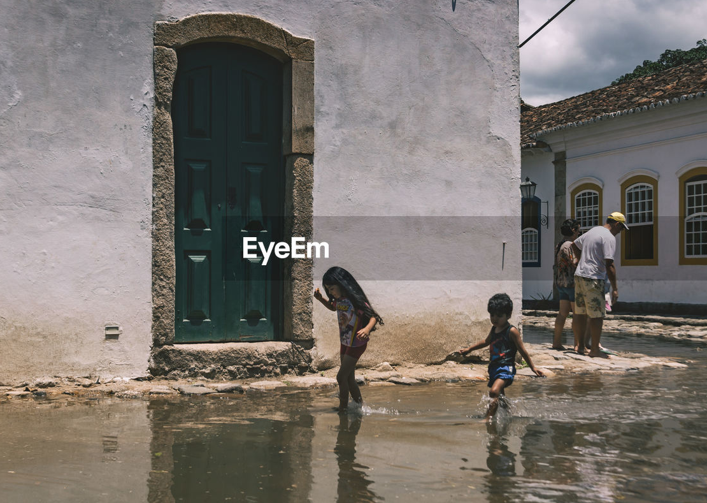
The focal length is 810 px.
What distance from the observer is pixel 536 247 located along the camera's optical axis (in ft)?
75.8

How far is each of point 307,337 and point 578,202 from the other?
15.3 metres

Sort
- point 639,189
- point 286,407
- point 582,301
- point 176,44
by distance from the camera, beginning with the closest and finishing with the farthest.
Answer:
point 286,407
point 176,44
point 582,301
point 639,189

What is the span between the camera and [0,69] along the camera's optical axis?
6.54 m

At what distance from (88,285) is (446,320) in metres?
3.46

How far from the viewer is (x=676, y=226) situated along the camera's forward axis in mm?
18115

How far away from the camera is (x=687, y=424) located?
5.38m

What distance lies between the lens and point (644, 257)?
62.4 ft

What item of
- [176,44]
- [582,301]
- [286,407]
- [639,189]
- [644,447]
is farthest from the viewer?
[639,189]

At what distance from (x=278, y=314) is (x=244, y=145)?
1.63m

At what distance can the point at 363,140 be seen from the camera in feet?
25.7

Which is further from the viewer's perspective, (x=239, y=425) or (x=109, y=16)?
(x=109, y=16)

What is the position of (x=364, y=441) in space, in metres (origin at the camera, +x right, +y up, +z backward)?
(0.07, -1.13, -4.83)

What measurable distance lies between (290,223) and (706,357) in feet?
18.1

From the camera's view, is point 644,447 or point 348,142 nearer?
point 644,447

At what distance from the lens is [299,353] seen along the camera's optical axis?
7.52m

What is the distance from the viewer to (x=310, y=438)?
492cm

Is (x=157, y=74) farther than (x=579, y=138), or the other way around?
(x=579, y=138)

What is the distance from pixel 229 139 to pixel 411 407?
306 cm

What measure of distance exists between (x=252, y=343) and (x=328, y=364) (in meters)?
0.76

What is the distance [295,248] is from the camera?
760 cm

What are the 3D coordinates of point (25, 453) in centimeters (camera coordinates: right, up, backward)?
(-178, -110, -440)

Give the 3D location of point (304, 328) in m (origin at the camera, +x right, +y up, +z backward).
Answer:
(-0.46, -0.71, -7.55)
